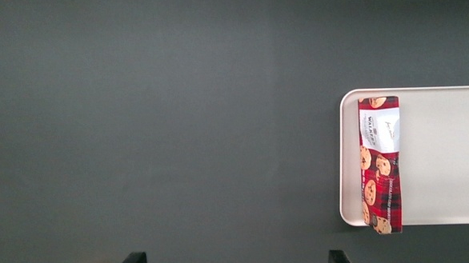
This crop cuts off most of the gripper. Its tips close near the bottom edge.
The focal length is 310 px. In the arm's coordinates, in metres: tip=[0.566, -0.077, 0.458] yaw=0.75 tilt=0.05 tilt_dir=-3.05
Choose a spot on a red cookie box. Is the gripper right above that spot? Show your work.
Red cookie box: pixel (380, 163)
Spot straight below the gripper: (260, 149)
Offset right in the image ≈ 0.208 m
Offset up in the image ≈ -0.019 m
Image right, in the arm's axes = (cos(yaw), sin(yaw)) = (cos(0.75), sin(0.75)) = (0.732, 0.682)
Image up, in the arm's axes = (-sin(yaw), cos(yaw)) = (-0.682, 0.732)
Move = offset right × image right + offset up × image up = 0.208 × (0.732, 0.682) + (-0.019) × (-0.682, 0.732) = (0.165, 0.128) m
Goal = tip + move = (0.566, -0.077) + (0.165, 0.128) = (0.731, 0.051) m
Length of the move = √(0.165² + 0.128²) = 0.209 m
Lined up (within 0.02 m)? 0.209 ≥ 0.02, so no
